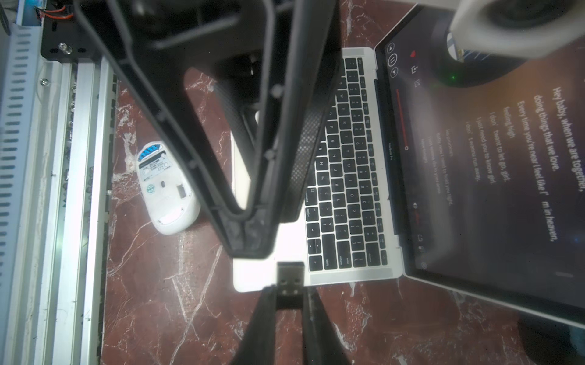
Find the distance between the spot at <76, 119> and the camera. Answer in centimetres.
27.6 centimetres
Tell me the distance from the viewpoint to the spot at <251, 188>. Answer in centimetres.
6.2 centimetres
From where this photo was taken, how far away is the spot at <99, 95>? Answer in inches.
11.2 inches
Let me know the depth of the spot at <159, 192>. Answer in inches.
9.4 inches
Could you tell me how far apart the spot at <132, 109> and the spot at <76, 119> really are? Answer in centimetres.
7.2 centimetres
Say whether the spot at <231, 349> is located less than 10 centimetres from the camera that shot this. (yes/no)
no
